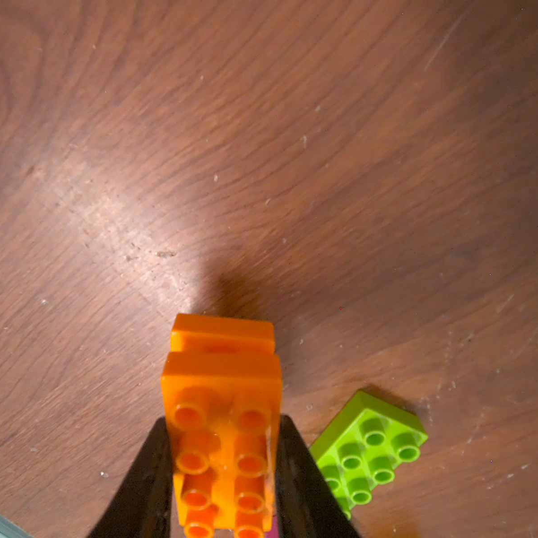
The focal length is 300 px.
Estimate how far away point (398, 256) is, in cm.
10.8
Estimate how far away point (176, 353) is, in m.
0.084
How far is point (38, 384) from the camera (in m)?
0.144
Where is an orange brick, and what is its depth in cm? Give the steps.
Pixel: (222, 385)
Edge pixels: (168, 424), (277, 432)
Apparent size = sqrt((277 - 168)^2 + (432 - 424)^2) = 109 px
Actual size ≈ 3.0 cm
Distance = focal length * actual size / apparent size = 300 * 3.0 / 109 = 8.3 cm
